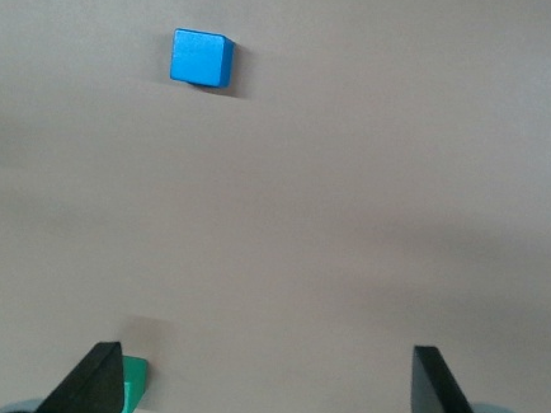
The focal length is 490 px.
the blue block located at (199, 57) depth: 47 centimeters
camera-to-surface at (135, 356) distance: 60 centimeters
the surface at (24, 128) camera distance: 55 centimeters
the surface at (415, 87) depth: 50 centimeters
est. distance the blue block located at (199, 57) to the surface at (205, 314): 29 centimeters
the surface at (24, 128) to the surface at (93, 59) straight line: 11 centimeters
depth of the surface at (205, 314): 58 centimeters
